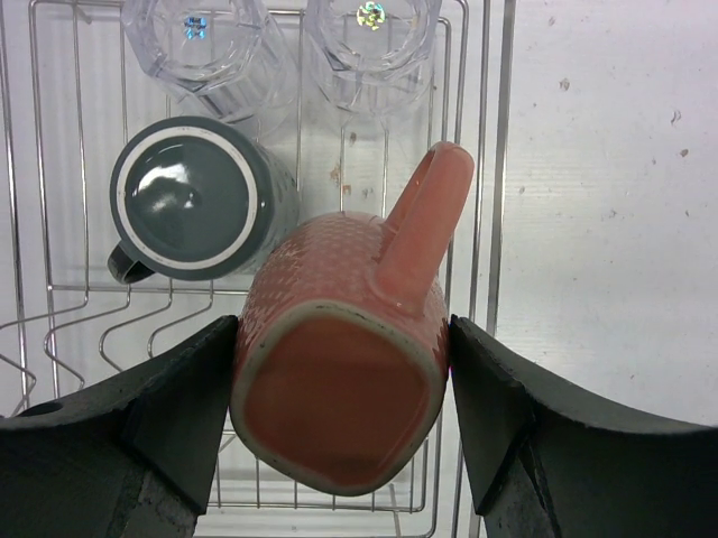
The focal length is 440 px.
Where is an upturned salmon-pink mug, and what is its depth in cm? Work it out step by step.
Location: (359, 269)
Endpoints: (245, 300), (447, 326)
Size in the image = sqrt((447 - 245)**2 + (326 - 300)**2) = 204 px
Physical size ~ 6.1 cm
Distance = focal length * physical size / size in the image = 440 * 6.1 / 204 = 13.2 cm
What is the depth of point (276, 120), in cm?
30.0
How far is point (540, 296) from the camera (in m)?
0.346
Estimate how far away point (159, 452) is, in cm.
8.7
